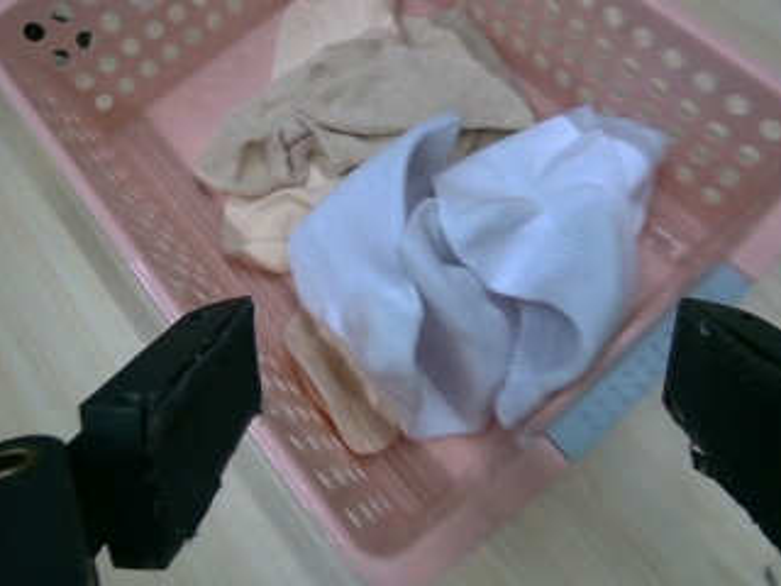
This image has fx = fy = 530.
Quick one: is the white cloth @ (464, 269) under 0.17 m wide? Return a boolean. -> true
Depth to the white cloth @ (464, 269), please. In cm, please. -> roughly 21.4 cm
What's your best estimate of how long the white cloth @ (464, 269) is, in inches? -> roughly 6.3 in
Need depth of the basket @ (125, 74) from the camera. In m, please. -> roughly 0.282 m
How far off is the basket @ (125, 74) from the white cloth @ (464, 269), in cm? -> roughly 21.7 cm
